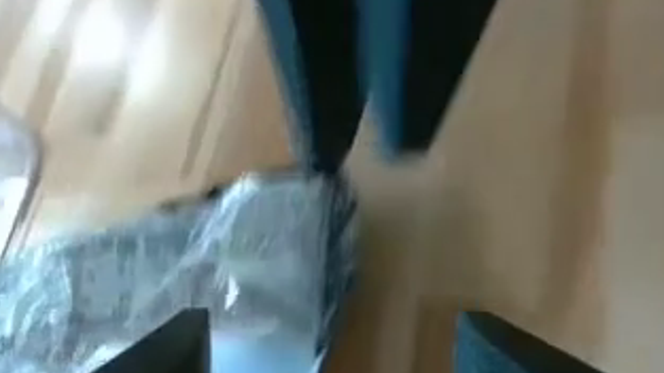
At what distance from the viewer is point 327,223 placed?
0.170 meters

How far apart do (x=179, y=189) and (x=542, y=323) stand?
0.431 ft

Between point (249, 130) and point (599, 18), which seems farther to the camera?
point (249, 130)

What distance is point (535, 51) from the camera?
20.6cm

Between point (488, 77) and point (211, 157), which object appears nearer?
point (488, 77)

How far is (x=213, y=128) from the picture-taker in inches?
9.77

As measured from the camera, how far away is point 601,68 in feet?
0.636

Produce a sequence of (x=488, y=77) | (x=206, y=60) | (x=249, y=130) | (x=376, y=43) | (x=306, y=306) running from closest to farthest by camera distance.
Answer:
1. (x=376, y=43)
2. (x=306, y=306)
3. (x=488, y=77)
4. (x=249, y=130)
5. (x=206, y=60)

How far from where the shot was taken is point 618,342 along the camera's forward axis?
15.7cm

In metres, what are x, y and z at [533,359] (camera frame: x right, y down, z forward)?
(0.026, 0.022, 0.088)

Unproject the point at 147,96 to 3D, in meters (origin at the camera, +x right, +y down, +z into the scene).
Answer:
(-0.074, -0.036, 0.273)

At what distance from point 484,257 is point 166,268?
0.084 metres

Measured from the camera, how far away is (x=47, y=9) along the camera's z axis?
34.4 cm

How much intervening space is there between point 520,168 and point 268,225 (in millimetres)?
70

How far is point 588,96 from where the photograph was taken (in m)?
0.191

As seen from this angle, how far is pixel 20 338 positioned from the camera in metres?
0.187

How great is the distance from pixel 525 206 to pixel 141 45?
0.605ft

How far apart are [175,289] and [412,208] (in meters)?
0.070

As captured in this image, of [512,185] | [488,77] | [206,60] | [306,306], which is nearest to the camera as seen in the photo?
[306,306]

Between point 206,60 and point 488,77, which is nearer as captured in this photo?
point 488,77

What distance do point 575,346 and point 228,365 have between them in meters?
0.080

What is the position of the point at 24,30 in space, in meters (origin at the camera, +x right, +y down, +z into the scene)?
(-0.158, -0.080, 0.344)

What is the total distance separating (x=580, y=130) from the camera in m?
0.187
